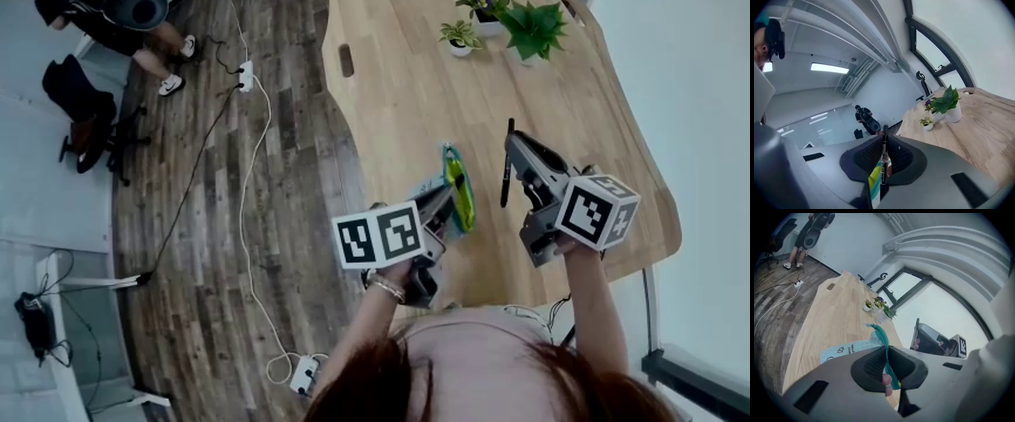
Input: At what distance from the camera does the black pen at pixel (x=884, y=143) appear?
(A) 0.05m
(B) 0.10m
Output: B
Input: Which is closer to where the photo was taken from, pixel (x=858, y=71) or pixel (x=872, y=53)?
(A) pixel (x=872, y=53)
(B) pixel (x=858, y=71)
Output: A
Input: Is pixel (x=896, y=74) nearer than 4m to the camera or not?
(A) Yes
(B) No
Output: A
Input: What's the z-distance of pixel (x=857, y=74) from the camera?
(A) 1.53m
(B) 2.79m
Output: B
